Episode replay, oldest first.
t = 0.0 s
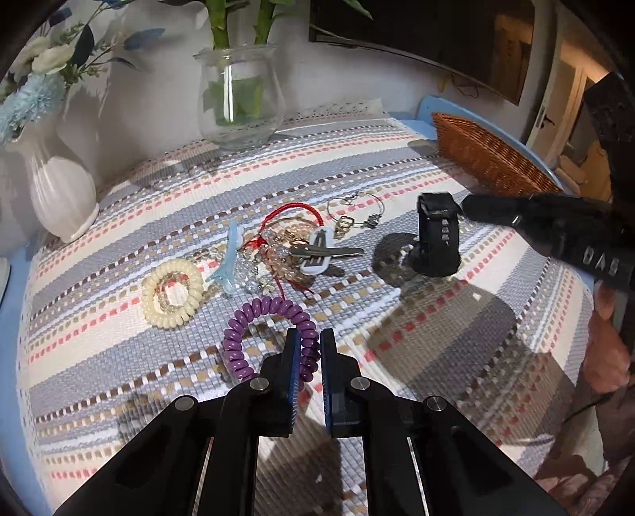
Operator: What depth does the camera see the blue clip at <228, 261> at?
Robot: That's 180 mm.
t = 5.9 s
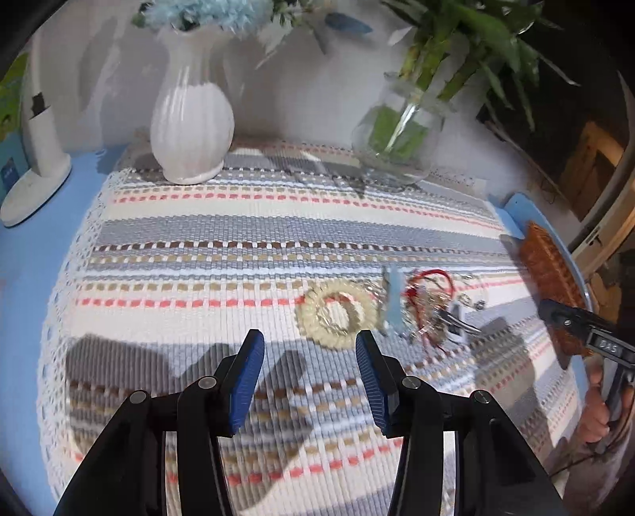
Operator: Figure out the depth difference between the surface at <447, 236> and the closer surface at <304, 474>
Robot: Around 193 mm, I think.
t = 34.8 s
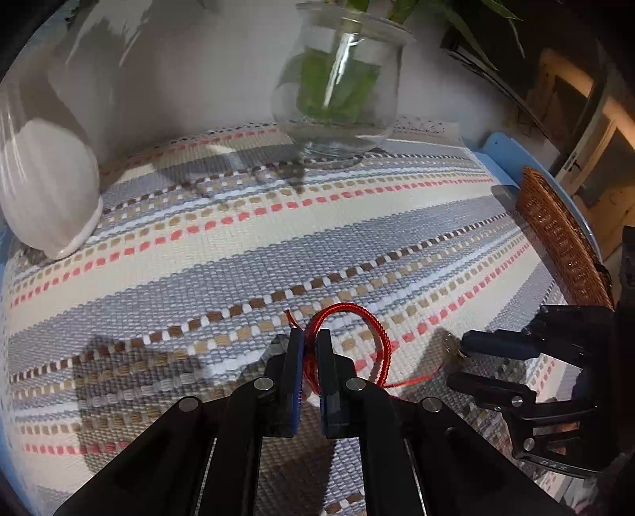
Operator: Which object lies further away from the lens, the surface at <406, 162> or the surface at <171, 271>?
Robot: Probably the surface at <406, 162>.
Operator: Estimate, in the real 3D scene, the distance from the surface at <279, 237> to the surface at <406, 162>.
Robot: Around 205 mm, point to point.
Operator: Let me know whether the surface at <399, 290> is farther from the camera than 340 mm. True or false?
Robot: false
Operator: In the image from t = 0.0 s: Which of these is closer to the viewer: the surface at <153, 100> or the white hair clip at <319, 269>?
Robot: The white hair clip at <319, 269> is closer.
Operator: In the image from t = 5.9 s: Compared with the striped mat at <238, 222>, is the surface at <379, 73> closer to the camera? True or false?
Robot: false
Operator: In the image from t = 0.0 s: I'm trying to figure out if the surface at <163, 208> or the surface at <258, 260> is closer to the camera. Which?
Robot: I'd say the surface at <258, 260>.
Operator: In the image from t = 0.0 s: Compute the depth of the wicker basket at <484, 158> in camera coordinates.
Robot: Looks like 261 mm.
